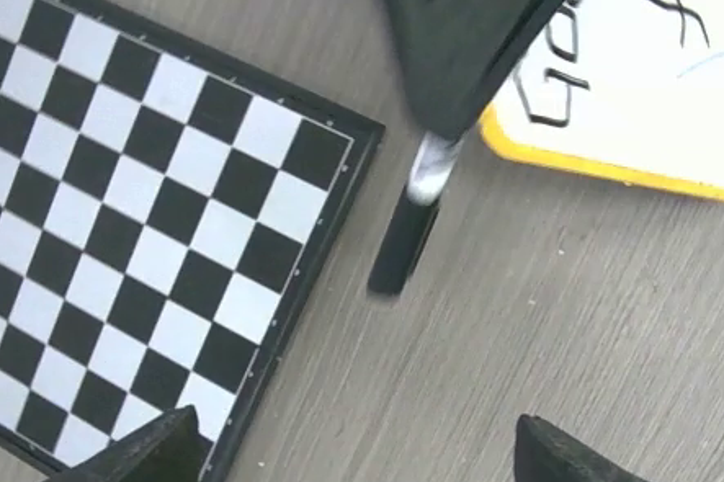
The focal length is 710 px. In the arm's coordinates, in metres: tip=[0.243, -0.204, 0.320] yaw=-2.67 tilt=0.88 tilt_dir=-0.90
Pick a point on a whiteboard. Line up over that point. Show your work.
Whiteboard: pixel (628, 100)
Where the gripper would land: (475, 362)
Error right in the image: about 0.077 m
Error up in the image: about 0.119 m
Image right, in the arm's axes = (cos(yaw), sin(yaw)) = (cos(-2.67), sin(-2.67)) = (-0.891, -0.454)
Image up, in the arm's axes = (-sin(yaw), cos(yaw)) = (0.454, -0.891)
Move = error right * image right + error up * image up = 0.077 * (-0.891, -0.454) + 0.119 * (0.454, -0.891) = (-0.015, -0.141) m
Target = tip + move = (0.243, -0.204) + (-0.015, -0.141) = (0.228, -0.345) m
Distance to move = sqrt((-0.015)^2 + (-0.141)^2) = 0.142 m
Lined up to begin with (within 0.02 m)? 0.142 >= 0.02, so no
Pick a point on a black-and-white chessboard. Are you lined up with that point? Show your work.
Black-and-white chessboard: pixel (138, 177)
Where the gripper would land: (475, 362)
Error right in the image: about -0.219 m
Error up in the image: about 0.123 m
Image right, in the arm's axes = (cos(yaw), sin(yaw)) = (cos(-2.67), sin(-2.67)) = (-0.891, -0.454)
Image up, in the arm's axes = (-sin(yaw), cos(yaw)) = (0.454, -0.891)
Move = error right * image right + error up * image up = -0.219 * (-0.891, -0.454) + 0.123 * (0.454, -0.891) = (0.251, -0.010) m
Target = tip + move = (0.243, -0.204) + (0.251, -0.010) = (0.494, -0.214) m
Distance to move = sqrt(0.251^2 + (-0.010)^2) = 0.251 m
Lined up (within 0.02 m)? 0.251 >= 0.02, so no
